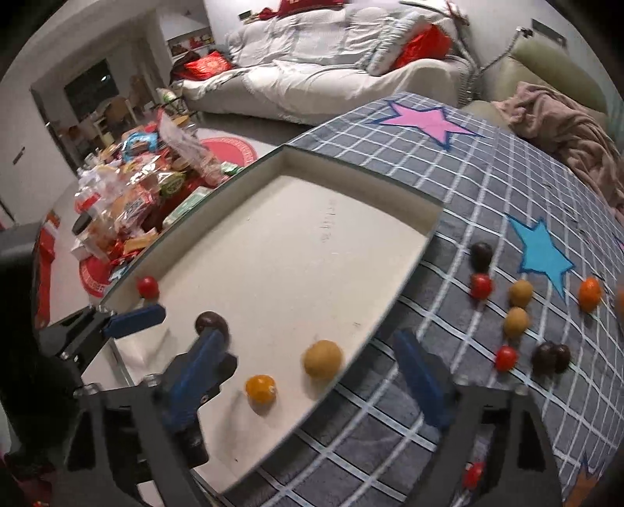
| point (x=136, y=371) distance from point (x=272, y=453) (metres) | 0.14 |
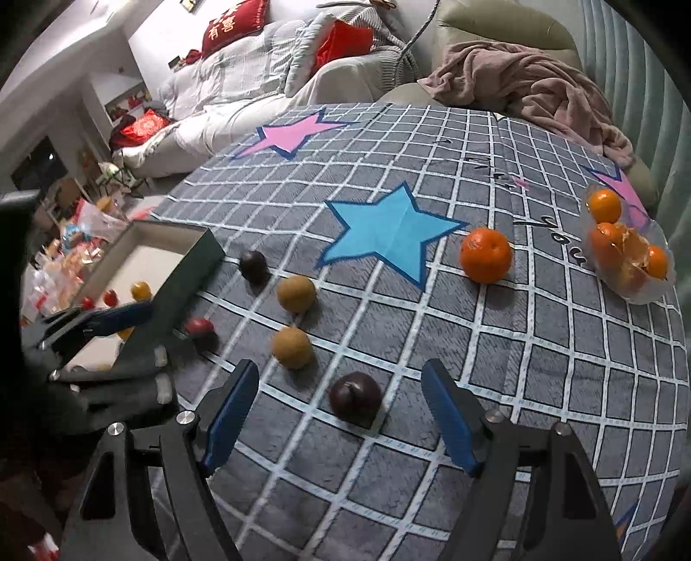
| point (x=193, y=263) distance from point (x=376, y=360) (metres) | 0.18 |
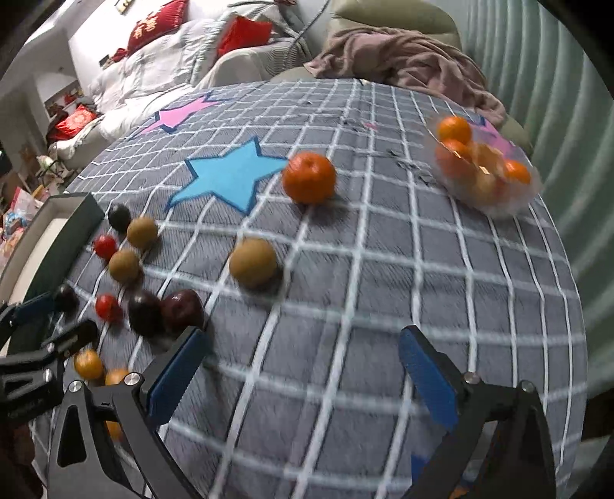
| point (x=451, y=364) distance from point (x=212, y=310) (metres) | 0.12 |
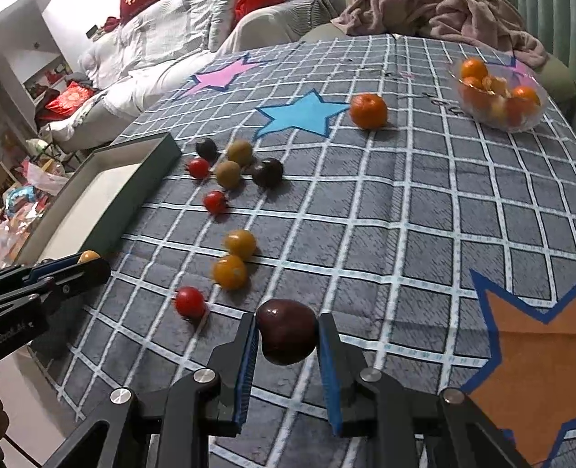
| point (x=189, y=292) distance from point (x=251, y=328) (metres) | 0.09 |
